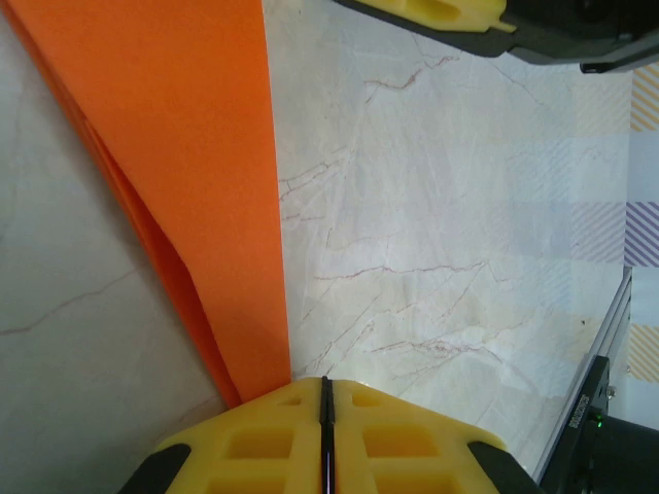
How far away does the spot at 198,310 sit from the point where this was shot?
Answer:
It's roughly 2.9 inches from the lens.
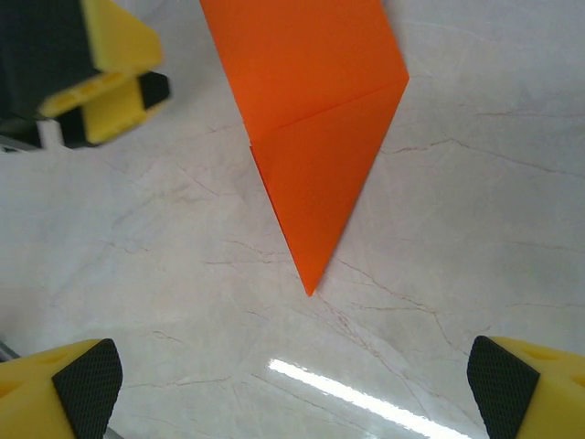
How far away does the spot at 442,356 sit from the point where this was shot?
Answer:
It's roughly 6.7 inches from the lens.
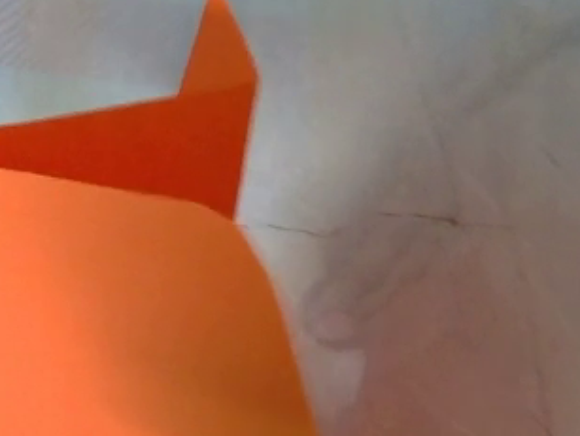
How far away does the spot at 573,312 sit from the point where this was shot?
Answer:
It's roughly 5.1 inches from the lens.
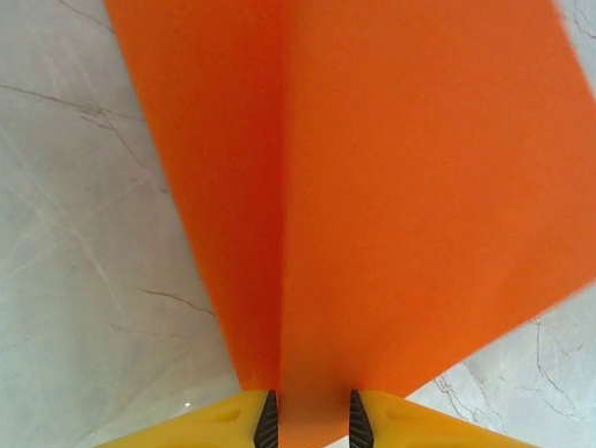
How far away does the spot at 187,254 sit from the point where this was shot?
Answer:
It's roughly 3.8 inches from the lens.
